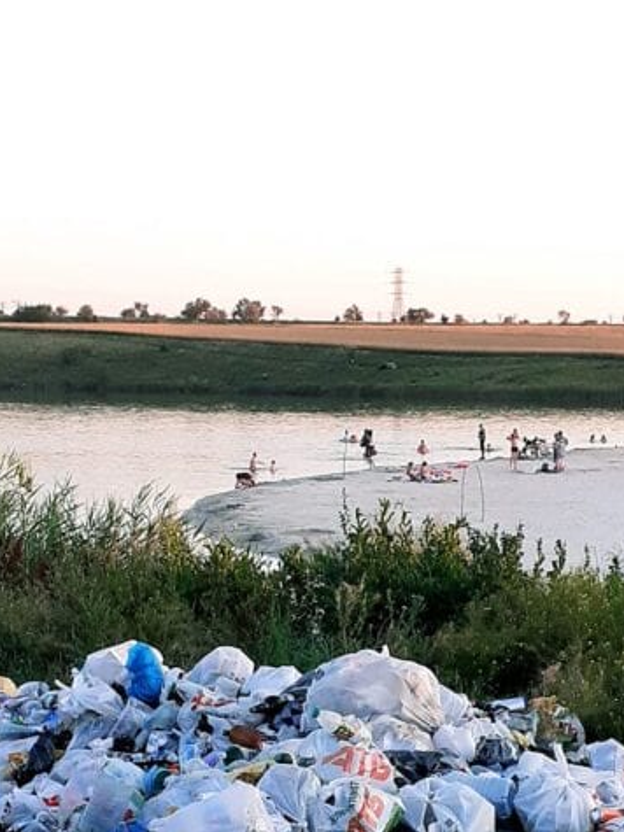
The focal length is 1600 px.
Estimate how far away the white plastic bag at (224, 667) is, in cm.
877.3
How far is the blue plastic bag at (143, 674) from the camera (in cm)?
819.5
